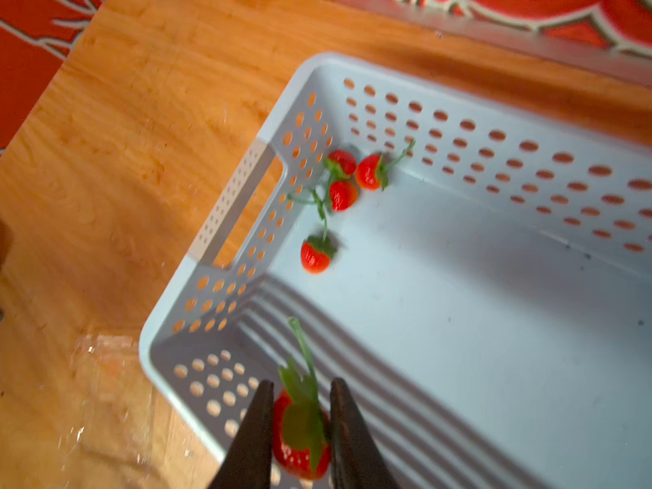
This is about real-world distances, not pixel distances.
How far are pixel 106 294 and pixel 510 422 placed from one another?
36.6cm

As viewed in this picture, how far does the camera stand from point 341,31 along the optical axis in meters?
0.283

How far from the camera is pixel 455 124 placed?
160mm

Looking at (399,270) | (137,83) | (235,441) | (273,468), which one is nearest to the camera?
(235,441)

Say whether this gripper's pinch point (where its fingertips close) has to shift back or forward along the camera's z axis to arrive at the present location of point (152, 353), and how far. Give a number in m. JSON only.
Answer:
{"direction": "forward", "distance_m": 0.063}

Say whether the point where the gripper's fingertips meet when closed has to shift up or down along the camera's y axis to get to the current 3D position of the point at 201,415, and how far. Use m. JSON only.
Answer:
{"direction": "down", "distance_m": 0.040}

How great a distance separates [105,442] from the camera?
0.241 m

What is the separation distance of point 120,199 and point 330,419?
0.340 m

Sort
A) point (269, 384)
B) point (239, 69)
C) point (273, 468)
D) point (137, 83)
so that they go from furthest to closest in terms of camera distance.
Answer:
point (137, 83), point (239, 69), point (273, 468), point (269, 384)

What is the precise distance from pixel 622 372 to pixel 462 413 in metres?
0.091

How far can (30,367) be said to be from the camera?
0.915 feet

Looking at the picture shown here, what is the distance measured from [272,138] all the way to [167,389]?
0.493ft

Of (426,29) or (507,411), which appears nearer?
(507,411)

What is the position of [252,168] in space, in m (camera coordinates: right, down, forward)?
(-0.047, -0.044, 0.168)

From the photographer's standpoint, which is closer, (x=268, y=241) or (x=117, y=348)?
(x=268, y=241)

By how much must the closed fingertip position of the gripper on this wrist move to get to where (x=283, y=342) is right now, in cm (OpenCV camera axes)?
(-2.8, 2.5, 12.6)

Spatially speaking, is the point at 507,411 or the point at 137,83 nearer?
the point at 507,411

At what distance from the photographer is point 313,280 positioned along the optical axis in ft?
0.746

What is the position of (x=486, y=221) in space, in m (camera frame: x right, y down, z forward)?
(0.115, -0.016, 0.210)

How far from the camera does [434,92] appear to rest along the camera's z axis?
14.9cm

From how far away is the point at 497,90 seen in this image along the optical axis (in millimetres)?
234

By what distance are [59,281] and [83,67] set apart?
0.301 meters

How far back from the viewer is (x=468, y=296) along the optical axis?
202 mm

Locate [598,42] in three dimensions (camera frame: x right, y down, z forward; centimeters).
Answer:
(22.0, -15.3, 23.9)

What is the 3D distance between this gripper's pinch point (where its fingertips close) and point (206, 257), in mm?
107

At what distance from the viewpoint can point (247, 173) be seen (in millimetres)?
168

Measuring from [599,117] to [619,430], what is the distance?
190 mm
